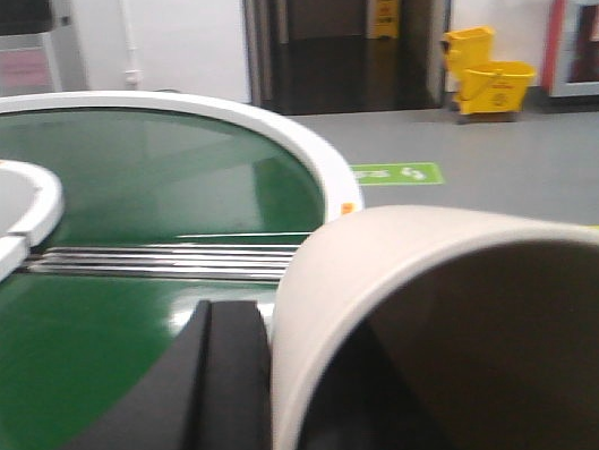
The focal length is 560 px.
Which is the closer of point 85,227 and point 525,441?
point 525,441

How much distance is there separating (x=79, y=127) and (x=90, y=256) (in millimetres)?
703

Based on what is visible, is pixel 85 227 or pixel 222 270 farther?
pixel 85 227

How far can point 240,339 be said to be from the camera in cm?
10.7

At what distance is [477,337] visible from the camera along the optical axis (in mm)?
156

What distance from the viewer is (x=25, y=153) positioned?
52.19 inches

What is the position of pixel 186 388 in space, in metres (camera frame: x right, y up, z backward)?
(-0.017, -0.025, -0.087)

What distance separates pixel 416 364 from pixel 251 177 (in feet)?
3.244

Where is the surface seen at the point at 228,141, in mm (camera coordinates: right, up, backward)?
(-171, 201, -1324)

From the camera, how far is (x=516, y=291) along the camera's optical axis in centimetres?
14.0

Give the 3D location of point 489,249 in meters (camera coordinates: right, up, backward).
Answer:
(0.049, -0.006, -0.147)

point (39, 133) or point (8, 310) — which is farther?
point (39, 133)

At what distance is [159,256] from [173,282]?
3.33 inches

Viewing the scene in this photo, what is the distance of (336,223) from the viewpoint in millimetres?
160

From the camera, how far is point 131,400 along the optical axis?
84 mm

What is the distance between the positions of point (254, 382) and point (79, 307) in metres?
0.756

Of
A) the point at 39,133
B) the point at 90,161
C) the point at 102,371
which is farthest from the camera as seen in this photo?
the point at 39,133

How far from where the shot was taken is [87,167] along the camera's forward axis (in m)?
1.233

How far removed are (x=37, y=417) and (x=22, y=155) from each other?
34.83 inches

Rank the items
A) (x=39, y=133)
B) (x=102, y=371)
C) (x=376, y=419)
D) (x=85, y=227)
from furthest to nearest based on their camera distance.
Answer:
(x=39, y=133) > (x=85, y=227) > (x=102, y=371) > (x=376, y=419)

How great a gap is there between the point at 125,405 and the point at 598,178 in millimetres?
3016

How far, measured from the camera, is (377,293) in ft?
0.287

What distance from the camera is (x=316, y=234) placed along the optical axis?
16.9cm
